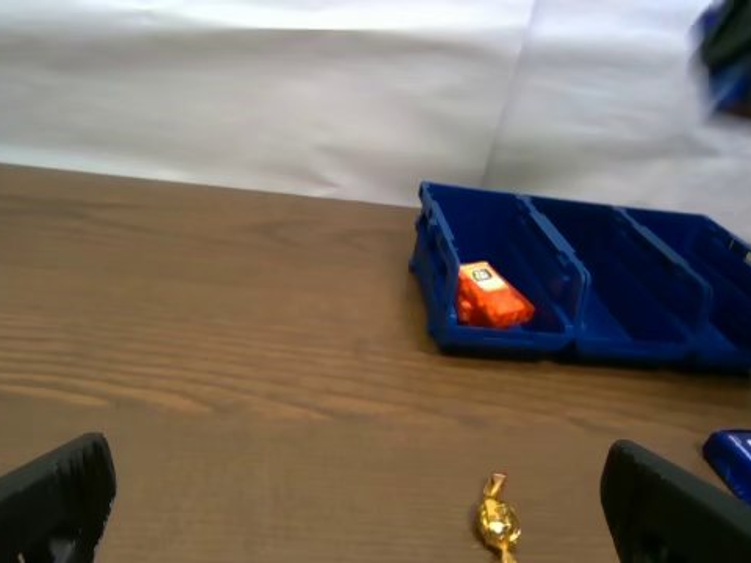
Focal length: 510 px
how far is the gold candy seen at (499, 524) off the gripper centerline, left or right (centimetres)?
About 7.2 centimetres to the right, I think.
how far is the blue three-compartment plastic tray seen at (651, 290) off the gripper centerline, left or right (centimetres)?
About 23.6 centimetres to the right, I think.
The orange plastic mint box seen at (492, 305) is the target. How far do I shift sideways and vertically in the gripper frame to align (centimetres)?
It's 9.2 centimetres to the right and 11.4 centimetres down.
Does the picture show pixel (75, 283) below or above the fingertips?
Pixel (75, 283) appears above the fingertips in the picture.
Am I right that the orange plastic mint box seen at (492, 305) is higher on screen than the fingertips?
Yes.
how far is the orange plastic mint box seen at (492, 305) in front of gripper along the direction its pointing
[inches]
10.7 inches in the pointing direction.
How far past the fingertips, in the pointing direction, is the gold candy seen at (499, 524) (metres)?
Approx. 0.114 metres.
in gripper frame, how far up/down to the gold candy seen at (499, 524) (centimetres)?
The up/down offset of the gold candy seen at (499, 524) from the tool axis, in the end effector's frame, is 15.7 centimetres down.
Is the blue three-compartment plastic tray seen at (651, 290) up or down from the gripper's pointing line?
The gripper should go down.
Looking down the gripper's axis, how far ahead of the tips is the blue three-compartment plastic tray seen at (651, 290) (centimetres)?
32.4 centimetres forward.
